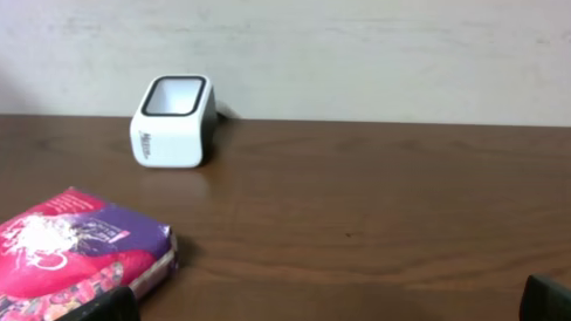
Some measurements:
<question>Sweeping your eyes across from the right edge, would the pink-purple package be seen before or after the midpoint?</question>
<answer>After.</answer>
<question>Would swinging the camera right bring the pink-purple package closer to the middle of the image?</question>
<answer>No.</answer>
